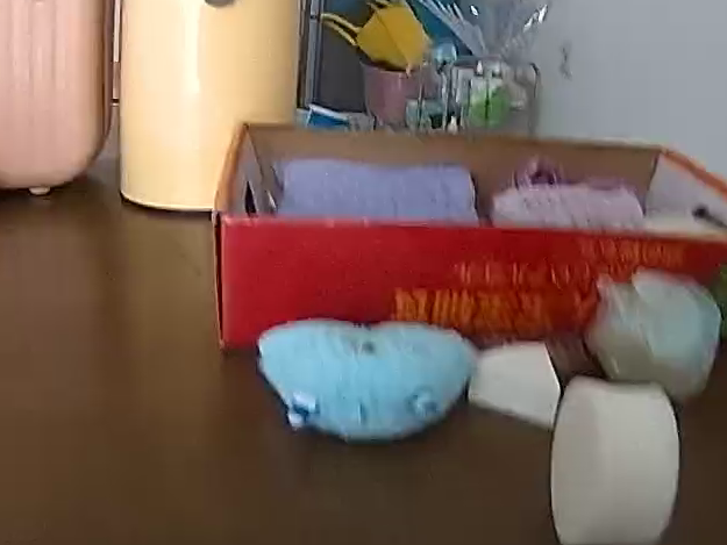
### width of the fluffy light-blue plush toy? Tell me briefly.
About 4.7 cm across.

### How far off is the red cardboard box located at (479, 280) from the fluffy light-blue plush toy located at (343, 379)? Tell me briefly.
approx 11.1 cm

### Compute the real length of the fluffy light-blue plush toy. Tell me briefly.
Approximately 8.4 cm.

